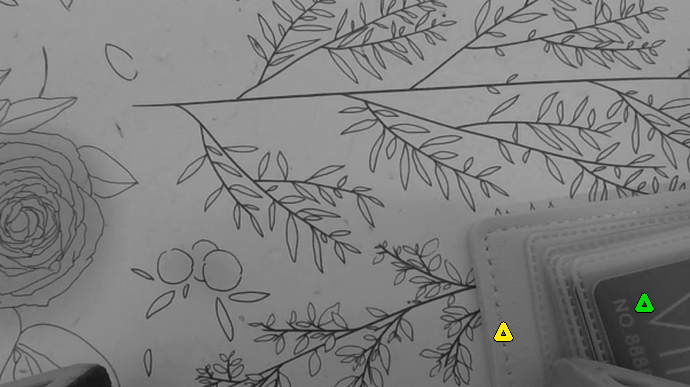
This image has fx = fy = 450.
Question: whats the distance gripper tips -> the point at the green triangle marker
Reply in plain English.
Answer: Distance from the fingertips to the point at the green triangle marker: 6.8 centimeters.

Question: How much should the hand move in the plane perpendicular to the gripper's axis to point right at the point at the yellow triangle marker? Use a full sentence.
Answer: Centering the claw on the point at the yellow triangle marker means moving it 3.9 centimeters to the right and 0.6 centimeters up.

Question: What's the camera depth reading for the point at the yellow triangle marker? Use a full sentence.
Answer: The z-distance from the camera to the point at the yellow triangle marker is 10.0 centimeters.

